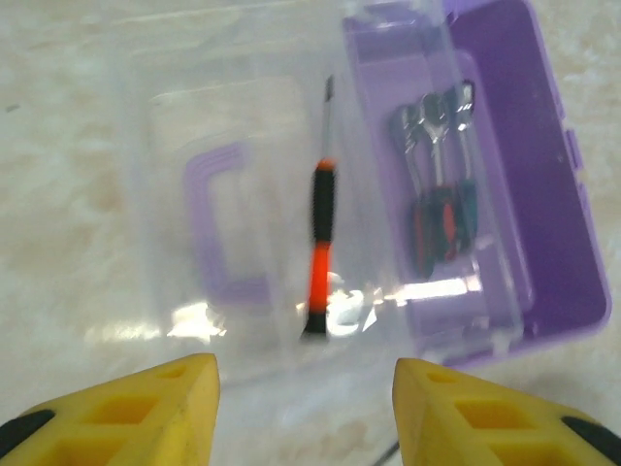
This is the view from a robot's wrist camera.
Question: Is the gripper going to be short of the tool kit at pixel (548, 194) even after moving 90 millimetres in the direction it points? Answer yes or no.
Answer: Yes

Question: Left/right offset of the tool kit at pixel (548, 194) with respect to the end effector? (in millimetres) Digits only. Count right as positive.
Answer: 193

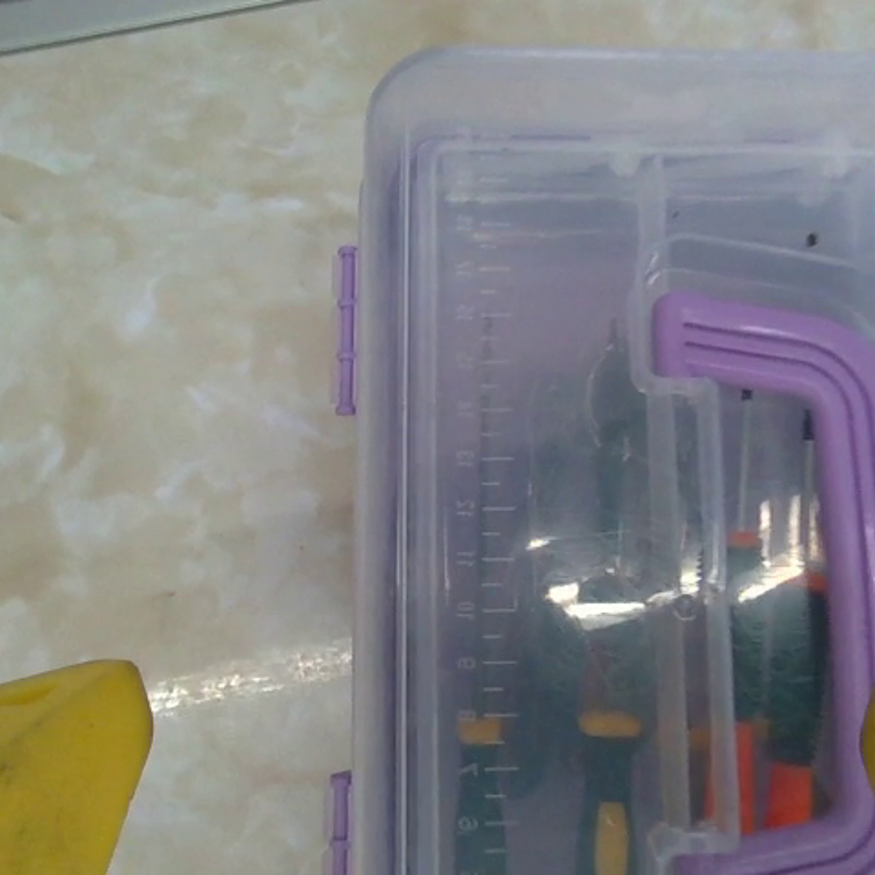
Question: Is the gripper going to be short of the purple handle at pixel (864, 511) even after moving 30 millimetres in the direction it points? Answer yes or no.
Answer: Yes

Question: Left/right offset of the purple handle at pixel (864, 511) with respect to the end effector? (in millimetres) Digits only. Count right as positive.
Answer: 75

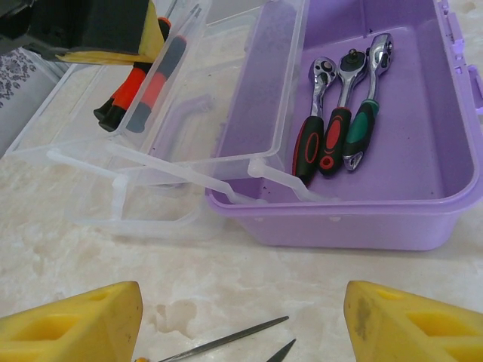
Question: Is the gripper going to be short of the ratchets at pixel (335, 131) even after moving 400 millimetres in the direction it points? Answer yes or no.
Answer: No

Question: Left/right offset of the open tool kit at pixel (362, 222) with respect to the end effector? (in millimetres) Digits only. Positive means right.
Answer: 64

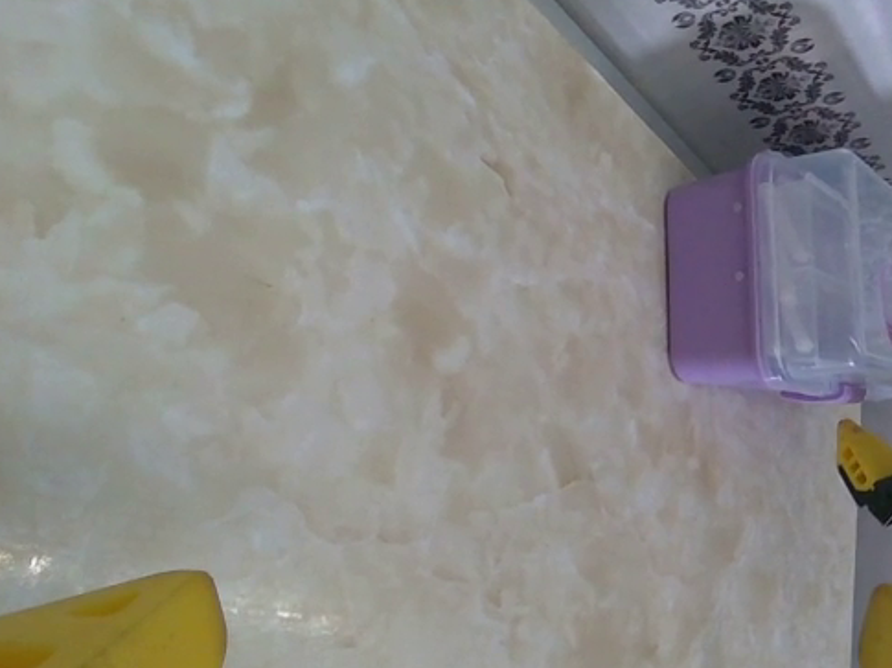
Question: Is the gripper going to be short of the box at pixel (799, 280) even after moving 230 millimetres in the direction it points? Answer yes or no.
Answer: Yes

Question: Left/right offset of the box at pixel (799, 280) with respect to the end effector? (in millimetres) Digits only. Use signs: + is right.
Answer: 159

